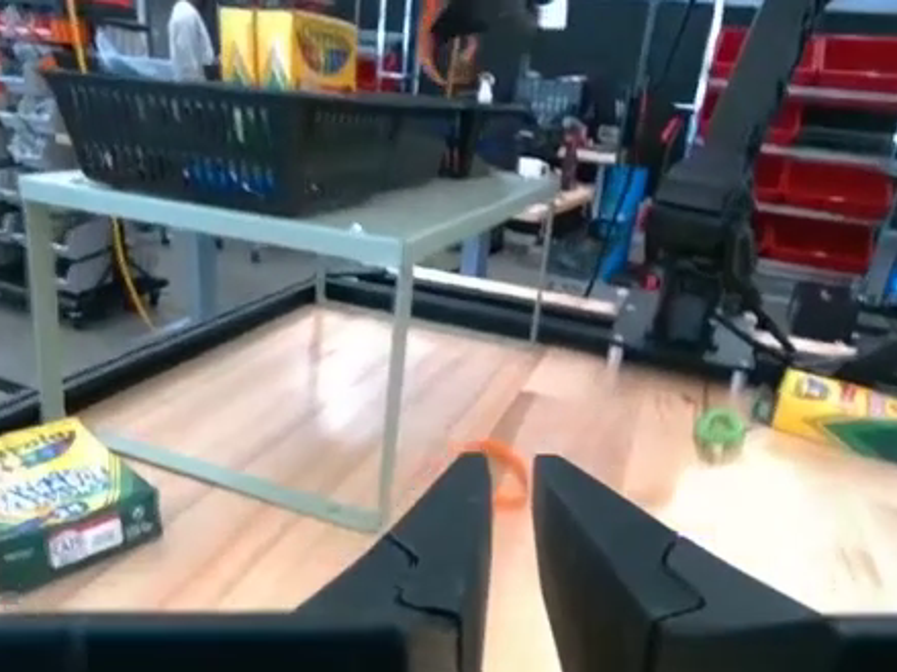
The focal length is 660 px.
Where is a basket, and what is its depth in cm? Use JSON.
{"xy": [268, 152], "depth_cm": 29.0}
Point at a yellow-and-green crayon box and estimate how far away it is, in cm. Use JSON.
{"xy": [305, 39], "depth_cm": 41.5}
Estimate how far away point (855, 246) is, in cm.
335.6
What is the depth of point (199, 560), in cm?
31.0
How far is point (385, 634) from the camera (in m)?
0.035
